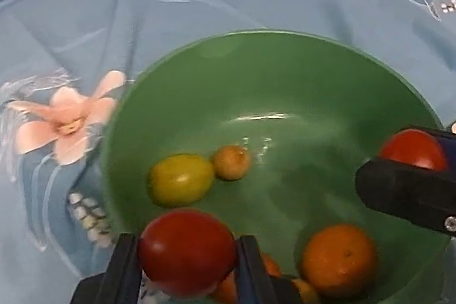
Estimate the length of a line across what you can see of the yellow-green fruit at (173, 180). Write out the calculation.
Real span ~ 4.6 cm
Opposite edges: (147, 183), (215, 177)
Span in the image = sqrt((215 - 147)**2 + (183 - 177)**2) = 68 px
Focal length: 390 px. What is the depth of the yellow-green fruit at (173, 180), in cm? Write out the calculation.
Depth = focal length * real span / span in the image = 390 * 4.6 / 68 = 26.4 cm
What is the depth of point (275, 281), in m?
0.096
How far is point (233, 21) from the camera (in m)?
0.417
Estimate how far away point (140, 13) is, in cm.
40.7
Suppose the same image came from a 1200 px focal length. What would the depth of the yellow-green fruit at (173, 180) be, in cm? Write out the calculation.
Depth = focal length * real span / span in the image = 1200 * 4.6 / 68 = 81.2 cm
